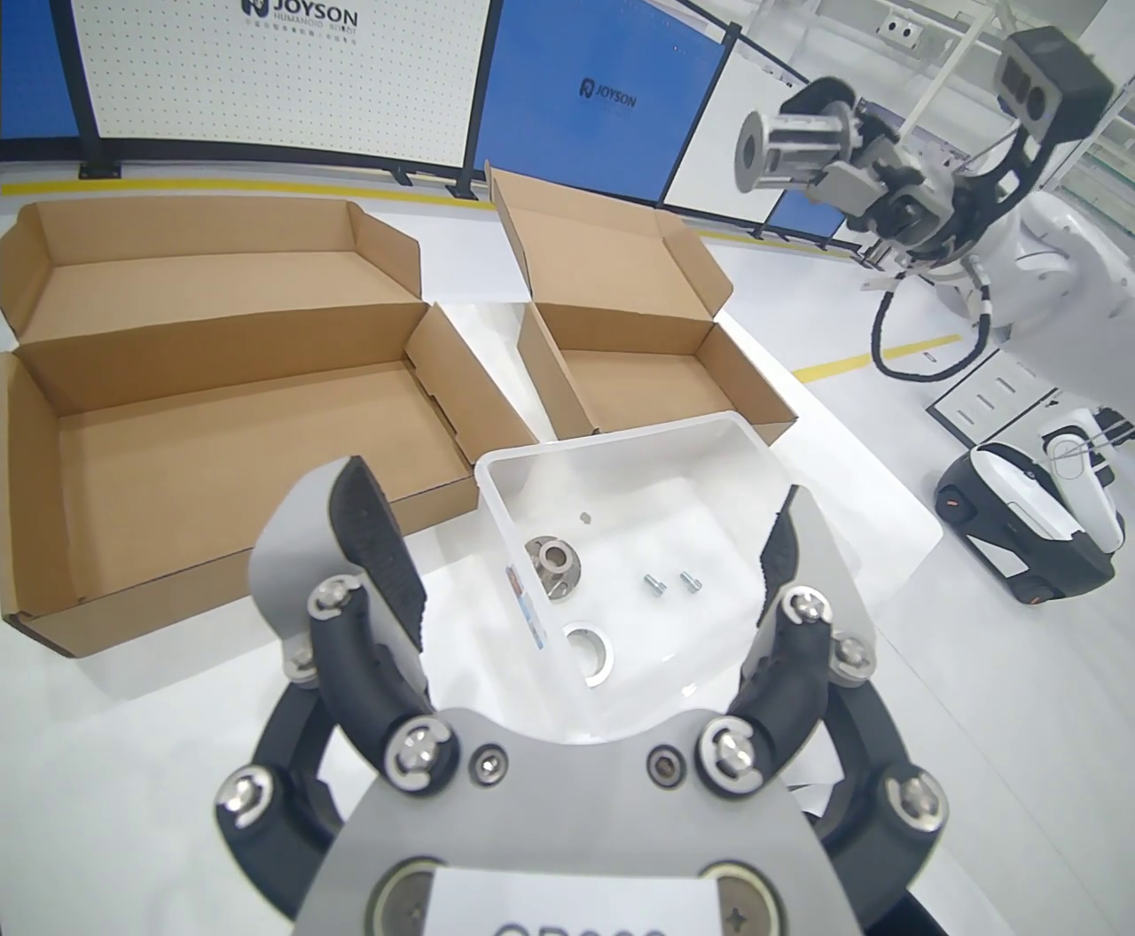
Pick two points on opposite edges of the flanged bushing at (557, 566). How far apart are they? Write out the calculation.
Physical size ≈ 5.4 cm
Endpoints: (544, 536), (570, 593)
Apparent size = sqrt((570 - 544)^2 + (593 - 536)^2) = 63 px
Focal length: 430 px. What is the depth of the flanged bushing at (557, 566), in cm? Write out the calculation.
Distance = focal length * physical size / apparent size = 430 * 5.4 / 63 = 36.9 cm
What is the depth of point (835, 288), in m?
3.022
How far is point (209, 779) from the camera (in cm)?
23.4
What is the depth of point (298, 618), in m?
0.086
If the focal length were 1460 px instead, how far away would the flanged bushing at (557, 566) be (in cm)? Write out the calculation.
Distance = focal length * physical size / apparent size = 1460 * 5.4 / 63 = 125.1 cm
